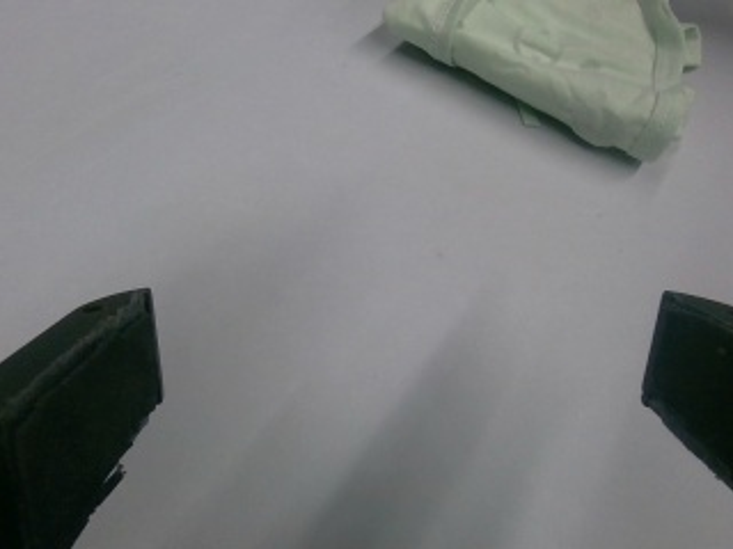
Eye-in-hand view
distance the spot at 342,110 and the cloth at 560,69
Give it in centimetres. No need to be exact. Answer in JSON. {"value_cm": 9}
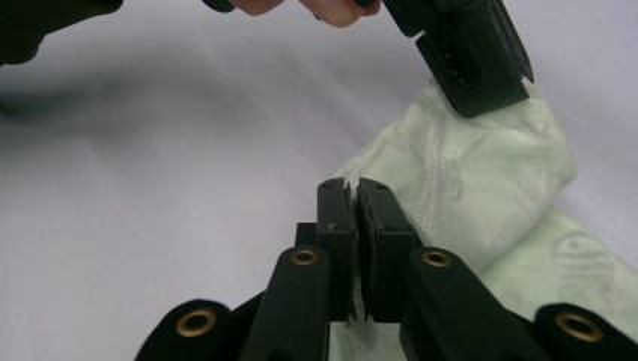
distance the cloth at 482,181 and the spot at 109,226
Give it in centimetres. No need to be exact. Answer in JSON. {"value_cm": 18}
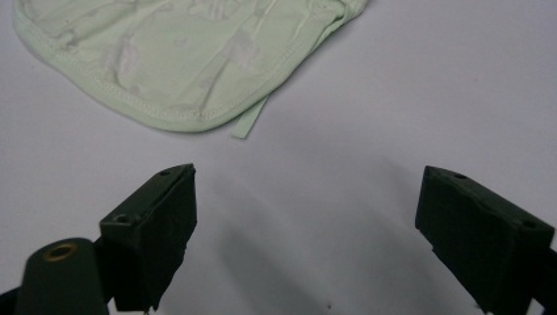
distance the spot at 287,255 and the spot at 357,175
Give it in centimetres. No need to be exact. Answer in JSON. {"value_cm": 5}
